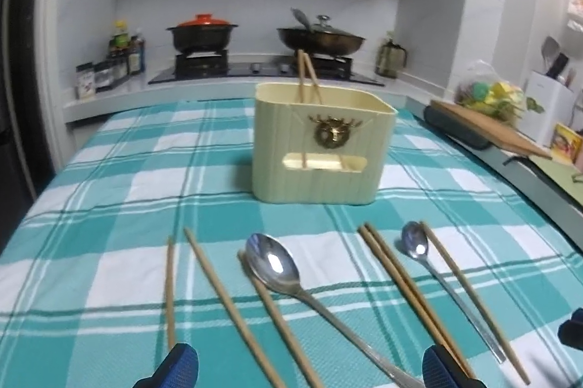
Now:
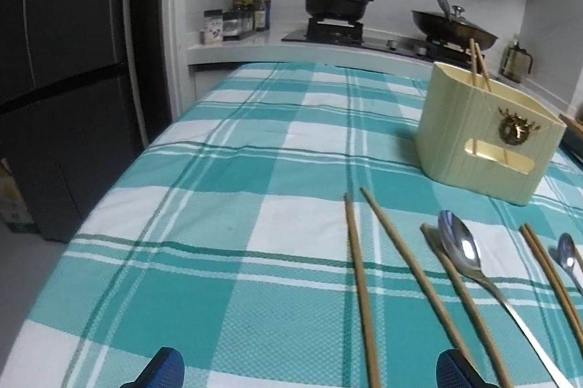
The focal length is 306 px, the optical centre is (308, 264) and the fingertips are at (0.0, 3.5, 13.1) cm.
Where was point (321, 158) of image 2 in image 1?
[157, 205]
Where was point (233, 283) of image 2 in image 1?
[74, 339]
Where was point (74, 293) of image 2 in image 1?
out of view
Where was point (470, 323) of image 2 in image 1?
[281, 341]
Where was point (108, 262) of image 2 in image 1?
out of view
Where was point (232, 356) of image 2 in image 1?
out of view
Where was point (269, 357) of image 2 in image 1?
out of view
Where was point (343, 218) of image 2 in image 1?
[164, 261]
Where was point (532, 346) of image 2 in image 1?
[362, 350]
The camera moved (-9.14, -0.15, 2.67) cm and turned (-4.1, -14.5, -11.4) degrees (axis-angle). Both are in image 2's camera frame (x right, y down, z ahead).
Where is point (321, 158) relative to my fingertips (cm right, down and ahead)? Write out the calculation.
In image 1: (157, 205)
Lens distortion: too large to triangulate
Estimated depth ~ 33.5 cm
Right of the camera ~ 1.6 cm
Down from the camera ~ -12.1 cm
Offset = (right, down, depth) - fingertips = (1.6, -12.1, 33.5) - (0.0, 3.5, 13.1) = (1.6, -15.6, 20.4) cm
Would the fingertips close on that exact spot? no
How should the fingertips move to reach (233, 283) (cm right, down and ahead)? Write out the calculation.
In image 1: (74, 339)
Lens distortion: too large to triangulate
Estimated depth ~ 21.0 cm
Right of the camera = (x - centre x) * depth / focal length = (233 - 308) * 21.0 / 306 = -5.1 cm
Down from the camera = (y - centre y) * depth / focal length = (283 - 264) * 21.0 / 306 = 1.3 cm
Offset = (right, down, depth) - fingertips = (-5.1, 1.3, 21.0) - (0.0, 3.5, 13.1) = (-5.1, -2.2, 7.9) cm
Would the fingertips close on that exact spot? no
